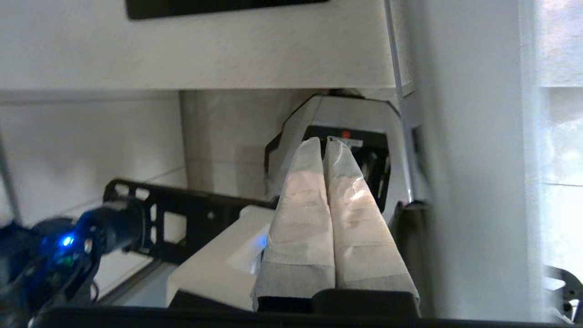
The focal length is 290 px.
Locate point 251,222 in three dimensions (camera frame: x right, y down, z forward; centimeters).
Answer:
(-6.2, 8.8, 44.7)

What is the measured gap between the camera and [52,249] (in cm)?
42.8

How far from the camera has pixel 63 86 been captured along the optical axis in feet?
1.62

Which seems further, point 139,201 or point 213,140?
point 213,140

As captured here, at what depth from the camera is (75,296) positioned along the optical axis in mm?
466

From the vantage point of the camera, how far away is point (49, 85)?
503 millimetres

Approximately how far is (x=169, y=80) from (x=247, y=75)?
0.412 feet

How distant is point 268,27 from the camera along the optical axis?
37.4 centimetres

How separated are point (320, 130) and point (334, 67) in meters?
0.65

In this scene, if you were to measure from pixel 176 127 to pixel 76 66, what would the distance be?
3.266 ft

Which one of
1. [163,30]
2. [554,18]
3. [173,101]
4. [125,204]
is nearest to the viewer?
[554,18]

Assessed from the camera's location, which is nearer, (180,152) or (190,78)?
(190,78)

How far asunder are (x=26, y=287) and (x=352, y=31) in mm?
552

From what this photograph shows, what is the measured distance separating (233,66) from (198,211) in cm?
29.6

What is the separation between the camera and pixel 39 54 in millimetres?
495

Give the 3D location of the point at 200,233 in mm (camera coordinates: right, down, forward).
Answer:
(-181, 136, 577)

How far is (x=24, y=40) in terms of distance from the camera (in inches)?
19.54

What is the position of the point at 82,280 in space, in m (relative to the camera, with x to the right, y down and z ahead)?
(-0.345, 0.189, 0.476)

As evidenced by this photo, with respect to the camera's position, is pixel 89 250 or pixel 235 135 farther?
pixel 235 135

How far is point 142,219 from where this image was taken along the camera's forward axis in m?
0.59

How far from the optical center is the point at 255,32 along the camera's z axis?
1.249ft

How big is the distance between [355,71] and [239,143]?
3.692 ft

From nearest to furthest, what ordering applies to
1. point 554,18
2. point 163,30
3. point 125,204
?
1. point 554,18
2. point 163,30
3. point 125,204
